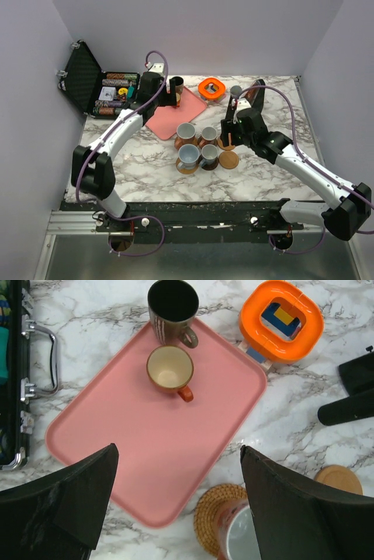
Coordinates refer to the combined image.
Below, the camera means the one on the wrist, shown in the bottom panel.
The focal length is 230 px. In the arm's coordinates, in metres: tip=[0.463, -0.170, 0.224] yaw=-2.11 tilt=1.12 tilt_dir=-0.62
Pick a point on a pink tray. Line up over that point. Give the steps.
Pink tray: pixel (157, 437)
Spot straight below the gripper: (161, 465)
Error right in the image ~ -0.005 m
Error up in the image ~ 0.042 m
Image right, in the arm's axes = (cos(yaw), sin(yaw)) = (cos(-2.11), sin(-2.11)) = (-0.513, -0.858)
Image up, in the arm's axes = (-sin(yaw), cos(yaw)) = (0.858, -0.513)
Move = error right * image right + error up * image up = -0.005 * (-0.513, -0.858) + 0.042 * (0.858, -0.513) = (0.039, -0.017) m
New position = tip + move = (0.463, -0.170) + (0.039, -0.017) = (0.502, -0.187) m
Distance to move = sqrt(0.039**2 + (-0.017)**2) = 0.043 m
Lined up to begin with (within 0.02 m)? 0.043 >= 0.02, so no
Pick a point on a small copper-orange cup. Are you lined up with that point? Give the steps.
Small copper-orange cup: pixel (171, 369)
Spot straight below the gripper: (161, 465)
Error right in the image ~ 0.007 m
Error up in the image ~ 0.129 m
Image right, in the arm's axes = (cos(yaw), sin(yaw)) = (cos(-2.11), sin(-2.11)) = (-0.513, -0.858)
Image up, in the arm's axes = (-sin(yaw), cos(yaw)) = (0.858, -0.513)
Move = error right * image right + error up * image up = 0.007 * (-0.513, -0.858) + 0.129 * (0.858, -0.513) = (0.107, -0.072) m
New position = tip + move = (0.463, -0.170) + (0.107, -0.072) = (0.570, -0.242) m
Distance to move = sqrt(0.107**2 + (-0.072)**2) = 0.129 m
Lined up (within 0.02 m)? 0.129 >= 0.02, so no
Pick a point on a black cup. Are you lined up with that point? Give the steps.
Black cup: pixel (172, 309)
Spot straight below the gripper: (161, 465)
Error right in the image ~ 0.007 m
Error up in the image ~ 0.221 m
Image right, in the arm's axes = (cos(yaw), sin(yaw)) = (cos(-2.11), sin(-2.11)) = (-0.513, -0.858)
Image up, in the arm's axes = (-sin(yaw), cos(yaw)) = (0.858, -0.513)
Move = error right * image right + error up * image up = 0.007 * (-0.513, -0.858) + 0.221 * (0.858, -0.513) = (0.186, -0.119) m
New position = tip + move = (0.463, -0.170) + (0.186, -0.119) = (0.649, -0.289) m
Distance to move = sqrt(0.186**2 + (-0.119)**2) = 0.221 m
Lined up (within 0.02 m)? 0.221 >= 0.02, so no
